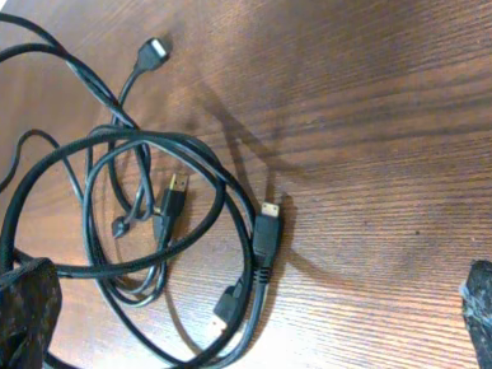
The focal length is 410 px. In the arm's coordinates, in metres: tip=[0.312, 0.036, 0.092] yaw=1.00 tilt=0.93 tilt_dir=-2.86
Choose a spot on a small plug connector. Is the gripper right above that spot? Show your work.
Small plug connector: pixel (154, 55)
Spot straight below the gripper: (445, 248)
Error right in the image ≈ -0.222 m
Error up in the image ≈ 0.132 m
Image right, in the arm's axes = (cos(yaw), sin(yaw)) = (cos(1.00), sin(1.00)) = (0.540, 0.841)
Image up, in the arm's axes = (-sin(yaw), cos(yaw)) = (-0.841, 0.540)
Move = error right × image right + error up × image up = -0.222 × (0.540, 0.841) + 0.132 × (-0.841, 0.540) = (-0.231, -0.115) m
New position = tip + move = (0.312, 0.036) + (-0.231, -0.115) = (0.081, -0.079) m
Distance to move = √((-0.231)² + (-0.115)²) = 0.258 m
Lined up (within 0.02 m)? 0.258 ≥ 0.02, so no
